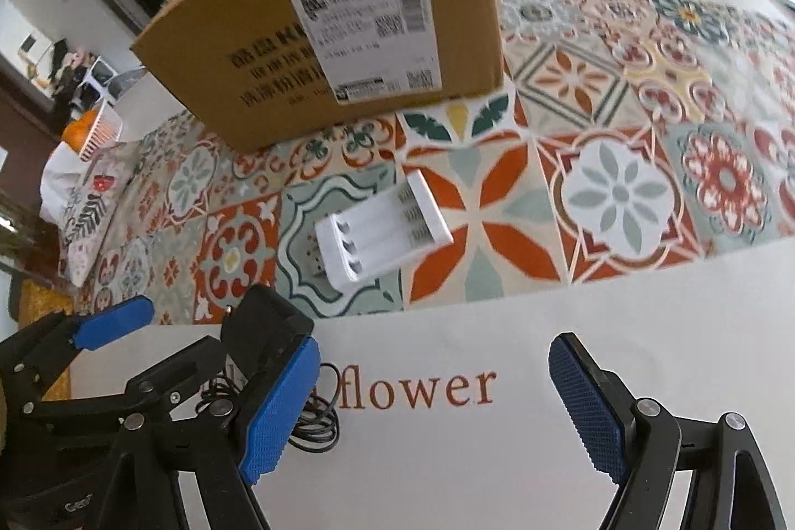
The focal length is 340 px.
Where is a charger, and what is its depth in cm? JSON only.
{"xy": [382, 229], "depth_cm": 19.9}
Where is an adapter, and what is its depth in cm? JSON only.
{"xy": [269, 325], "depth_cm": 17.3}
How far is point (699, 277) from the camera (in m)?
0.154
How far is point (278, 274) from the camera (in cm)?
21.7
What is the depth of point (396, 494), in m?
0.153
